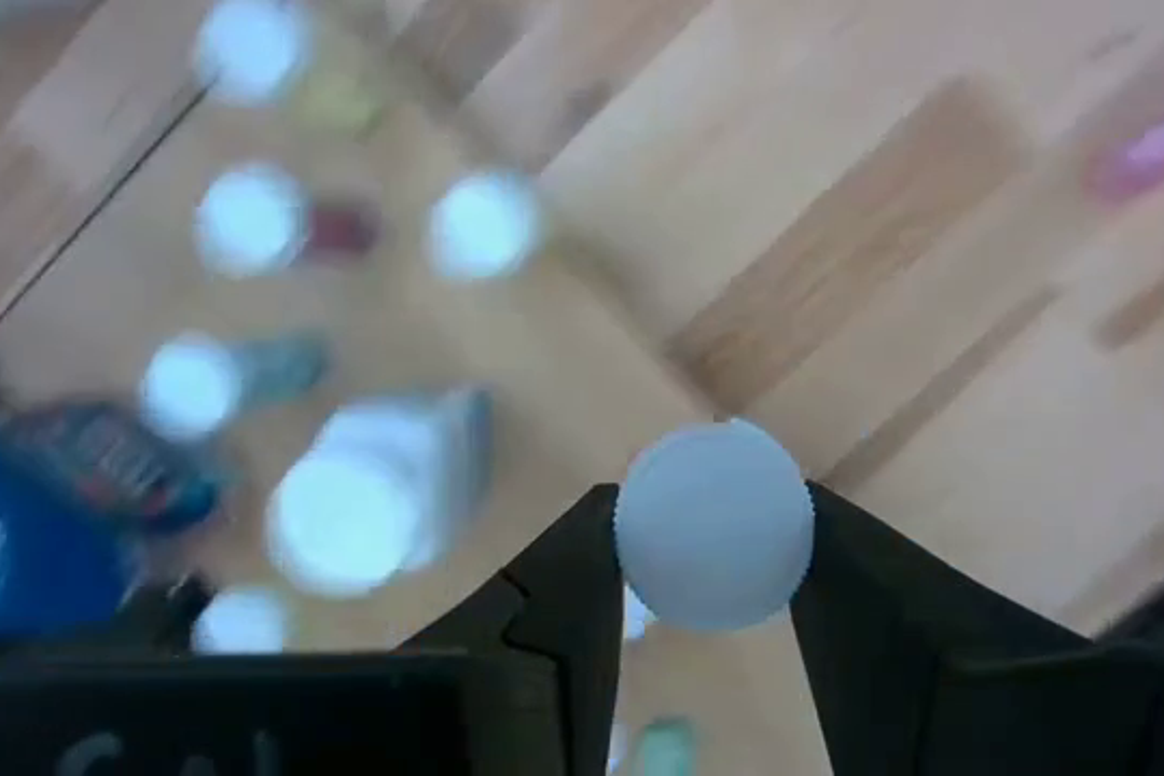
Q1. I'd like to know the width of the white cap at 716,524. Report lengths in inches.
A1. 1.0 in

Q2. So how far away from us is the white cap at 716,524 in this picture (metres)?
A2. 0.089 m

